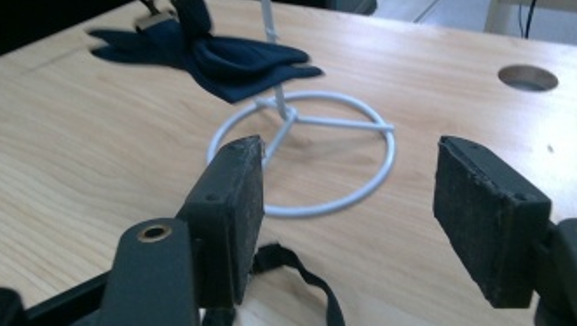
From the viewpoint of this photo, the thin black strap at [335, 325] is 162 millimeters away.
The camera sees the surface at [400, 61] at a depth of 361 millimeters.
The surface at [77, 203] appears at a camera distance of 266 millimeters.
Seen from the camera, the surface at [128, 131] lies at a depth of 323 millimeters.
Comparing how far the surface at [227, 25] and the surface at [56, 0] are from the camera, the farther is the surface at [56, 0].
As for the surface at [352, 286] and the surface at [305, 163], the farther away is the surface at [305, 163].
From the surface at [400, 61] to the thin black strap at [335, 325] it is 276 millimeters.
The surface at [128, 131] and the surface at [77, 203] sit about 78 millimeters from each other.
